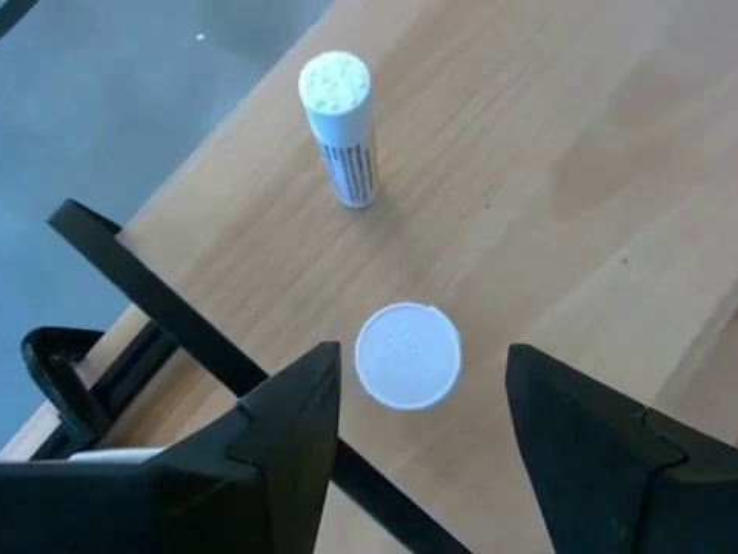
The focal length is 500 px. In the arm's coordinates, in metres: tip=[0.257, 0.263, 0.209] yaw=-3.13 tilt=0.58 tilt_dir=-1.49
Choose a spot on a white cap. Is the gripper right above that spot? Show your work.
White cap: pixel (406, 356)
Going straight down, the gripper lands at: (431, 371)
Offset right in the image ≈ -0.006 m
Offset up in the image ≈ 0.004 m
Image right, in the arm's axes = (cos(yaw), sin(yaw)) = (cos(-3.13), sin(-3.13)) = (-1.000, -0.012)
Image up, in the arm's axes = (-sin(yaw), cos(yaw)) = (0.012, -1.000)
Move = offset right × image right + offset up × image up = -0.006 × (-1.000, -0.012) + 0.004 × (0.012, -1.000) = (0.006, -0.004) m
New position = tip + move = (0.257, 0.263) + (0.006, -0.004) = (0.263, 0.259) m
Distance to move = √(0.006² + (-0.004)²) = 0.007 m
Lined up (within 0.02 m)? 0.007 < 0.02, so yes
